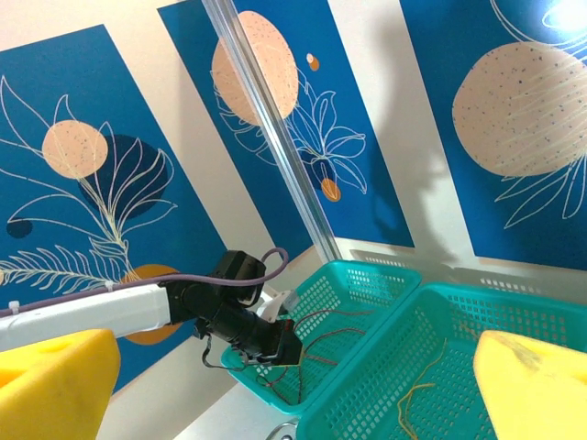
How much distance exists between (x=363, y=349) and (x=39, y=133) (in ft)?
2.131

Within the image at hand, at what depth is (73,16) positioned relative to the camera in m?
0.634

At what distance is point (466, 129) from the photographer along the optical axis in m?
0.504

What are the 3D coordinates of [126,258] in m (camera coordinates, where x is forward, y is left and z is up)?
(0.697, 0.321, -0.074)

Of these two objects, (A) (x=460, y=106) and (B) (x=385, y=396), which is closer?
(A) (x=460, y=106)

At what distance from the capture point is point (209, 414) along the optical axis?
71.8cm

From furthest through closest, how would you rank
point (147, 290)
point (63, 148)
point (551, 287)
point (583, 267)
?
point (63, 148) > point (551, 287) > point (583, 267) > point (147, 290)

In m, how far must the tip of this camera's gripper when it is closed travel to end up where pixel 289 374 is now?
0.688

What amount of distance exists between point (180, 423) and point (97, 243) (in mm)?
425

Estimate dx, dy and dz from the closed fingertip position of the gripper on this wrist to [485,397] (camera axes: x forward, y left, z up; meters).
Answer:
(-0.003, -0.048, -0.012)

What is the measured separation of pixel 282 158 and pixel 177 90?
0.270 meters

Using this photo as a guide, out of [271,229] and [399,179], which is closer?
[399,179]

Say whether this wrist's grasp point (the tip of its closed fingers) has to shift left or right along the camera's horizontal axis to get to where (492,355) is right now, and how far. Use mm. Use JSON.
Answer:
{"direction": "right", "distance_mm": 48}

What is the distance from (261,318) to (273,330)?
0.030m

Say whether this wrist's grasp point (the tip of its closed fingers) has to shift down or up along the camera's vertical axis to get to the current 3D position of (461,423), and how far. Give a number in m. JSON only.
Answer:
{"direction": "down", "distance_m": 0.247}

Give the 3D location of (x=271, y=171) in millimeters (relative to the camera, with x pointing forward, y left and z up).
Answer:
(859, 47, 115)

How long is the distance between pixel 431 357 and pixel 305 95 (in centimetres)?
53.8

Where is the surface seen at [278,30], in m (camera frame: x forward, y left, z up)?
(0.689, 0.026, 0.364)

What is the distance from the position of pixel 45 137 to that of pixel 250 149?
0.394 metres

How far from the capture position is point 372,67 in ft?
1.869

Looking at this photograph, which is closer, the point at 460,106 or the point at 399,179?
the point at 460,106

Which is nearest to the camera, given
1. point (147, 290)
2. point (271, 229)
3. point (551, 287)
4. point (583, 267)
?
point (147, 290)

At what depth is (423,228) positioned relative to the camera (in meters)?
0.671

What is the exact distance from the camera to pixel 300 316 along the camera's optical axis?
2.609 feet

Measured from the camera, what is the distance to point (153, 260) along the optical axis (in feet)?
2.376

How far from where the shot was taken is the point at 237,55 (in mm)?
775

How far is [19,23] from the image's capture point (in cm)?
59.4
